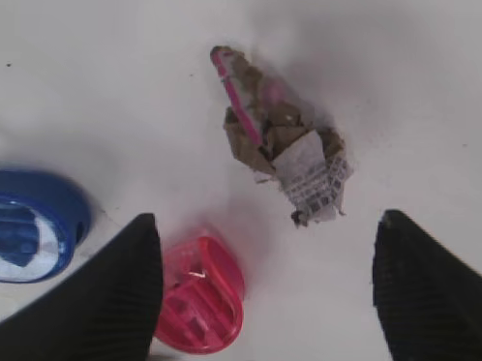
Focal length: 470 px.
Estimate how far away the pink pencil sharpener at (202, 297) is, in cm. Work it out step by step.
Real size ≈ 4.6 cm
Edges: (195, 355), (210, 234)
Apparent size = √((210 − 195)² + (355 − 234)²) = 122 px
Depth = focal length × real size ÷ apparent size = 470 × 4.6 ÷ 122 = 17.7 cm
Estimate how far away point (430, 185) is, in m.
0.176
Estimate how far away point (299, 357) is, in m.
0.202
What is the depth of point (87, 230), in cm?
17.8
